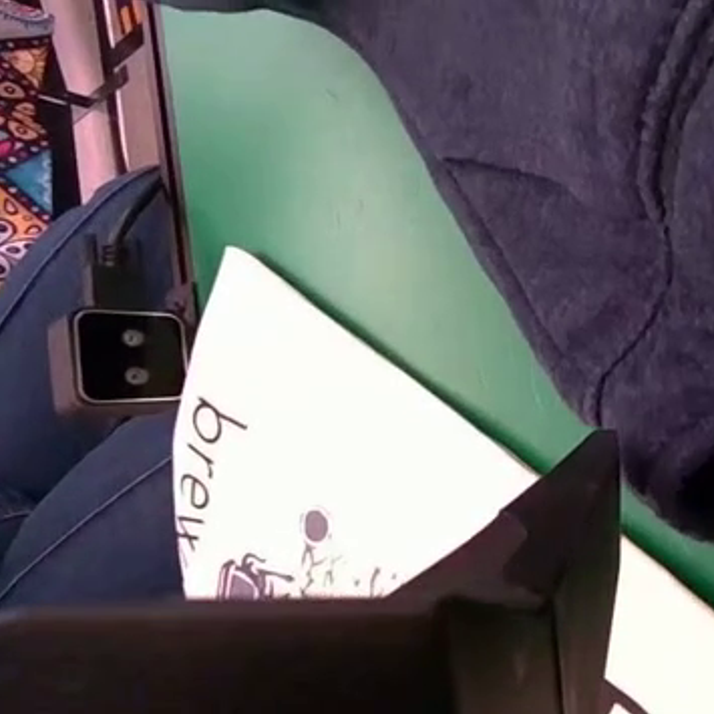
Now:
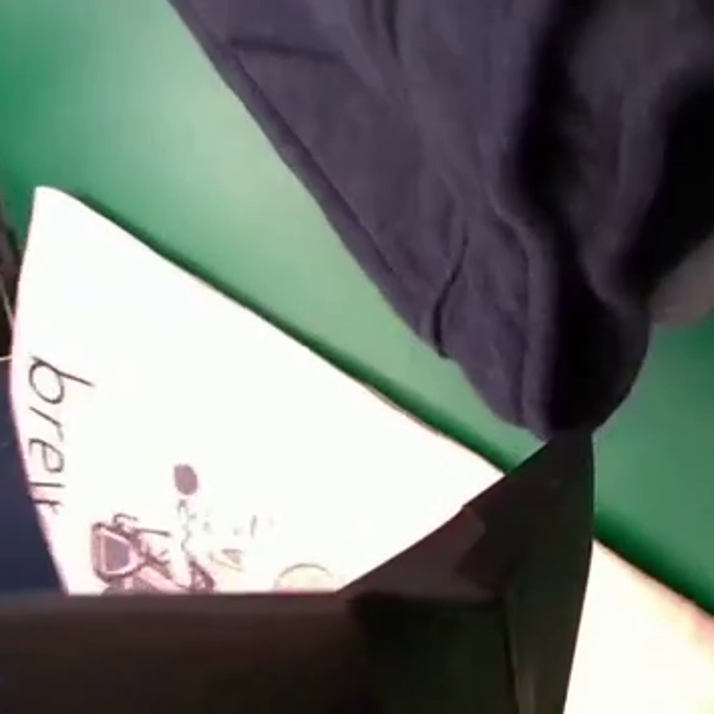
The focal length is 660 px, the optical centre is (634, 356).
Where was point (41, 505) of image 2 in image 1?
[182, 539]
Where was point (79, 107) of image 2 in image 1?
[273, 182]
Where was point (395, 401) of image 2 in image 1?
[529, 464]
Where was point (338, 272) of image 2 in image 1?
[488, 337]
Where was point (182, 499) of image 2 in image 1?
[309, 545]
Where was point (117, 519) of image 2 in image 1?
[247, 559]
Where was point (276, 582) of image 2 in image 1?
hidden
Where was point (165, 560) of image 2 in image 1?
hidden
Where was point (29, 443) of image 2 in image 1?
[181, 479]
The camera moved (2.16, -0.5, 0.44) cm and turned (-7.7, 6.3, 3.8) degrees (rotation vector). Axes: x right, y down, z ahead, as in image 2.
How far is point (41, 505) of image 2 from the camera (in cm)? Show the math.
In image 1: (182, 539)
Lens distortion: too large to triangulate
Depth by eye ≈ 29.8 cm
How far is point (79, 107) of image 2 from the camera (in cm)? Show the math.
In image 1: (273, 182)
Lens distortion: too large to triangulate
Depth by eye ≈ 26.7 cm
